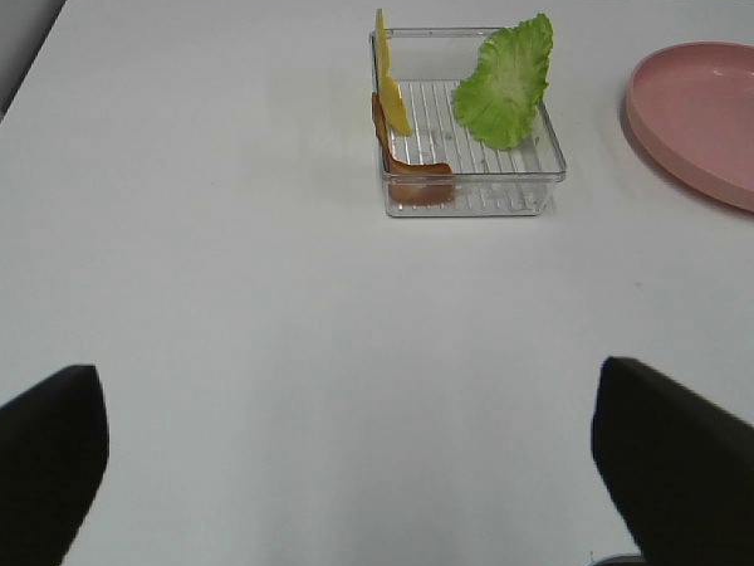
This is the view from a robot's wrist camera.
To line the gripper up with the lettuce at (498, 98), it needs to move 13 centimeters right.
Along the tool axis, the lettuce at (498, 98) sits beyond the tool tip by 42 centimeters.
